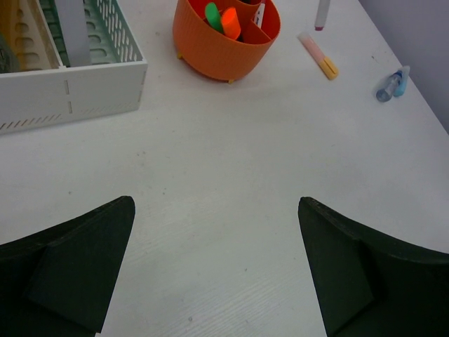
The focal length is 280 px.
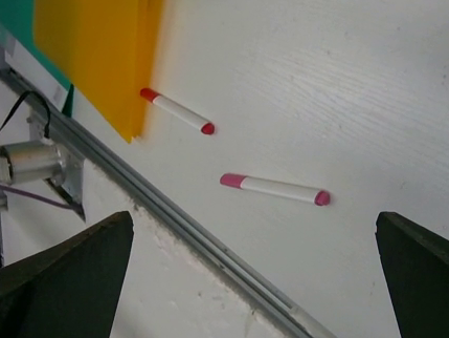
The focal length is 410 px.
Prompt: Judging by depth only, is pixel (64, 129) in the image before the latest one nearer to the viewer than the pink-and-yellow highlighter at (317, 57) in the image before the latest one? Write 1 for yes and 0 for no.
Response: 1

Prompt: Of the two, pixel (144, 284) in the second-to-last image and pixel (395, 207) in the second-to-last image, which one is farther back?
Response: Pixel (395, 207) in the second-to-last image

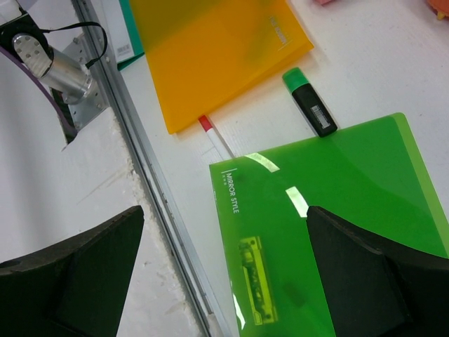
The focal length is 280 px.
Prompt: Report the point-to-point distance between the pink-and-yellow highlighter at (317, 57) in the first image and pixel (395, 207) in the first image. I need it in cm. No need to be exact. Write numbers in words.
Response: Thirty-three centimetres

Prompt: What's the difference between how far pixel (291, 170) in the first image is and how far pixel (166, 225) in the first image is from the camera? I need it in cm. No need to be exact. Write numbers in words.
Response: Ten centimetres

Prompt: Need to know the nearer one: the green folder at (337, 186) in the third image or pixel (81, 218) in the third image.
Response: The green folder at (337, 186) in the third image

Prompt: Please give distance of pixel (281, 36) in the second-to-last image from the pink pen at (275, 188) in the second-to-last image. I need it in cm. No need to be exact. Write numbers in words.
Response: Thirteen centimetres

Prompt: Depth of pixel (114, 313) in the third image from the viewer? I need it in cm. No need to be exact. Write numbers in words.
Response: Eleven centimetres

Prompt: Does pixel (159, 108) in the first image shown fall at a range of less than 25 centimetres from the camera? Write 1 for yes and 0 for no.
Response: 0

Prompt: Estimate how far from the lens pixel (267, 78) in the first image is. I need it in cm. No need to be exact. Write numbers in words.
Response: Forty-eight centimetres

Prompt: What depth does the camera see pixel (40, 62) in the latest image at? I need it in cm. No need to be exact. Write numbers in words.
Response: Forty-four centimetres

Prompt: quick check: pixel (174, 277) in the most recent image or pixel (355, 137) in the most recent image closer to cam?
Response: Pixel (355, 137) in the most recent image

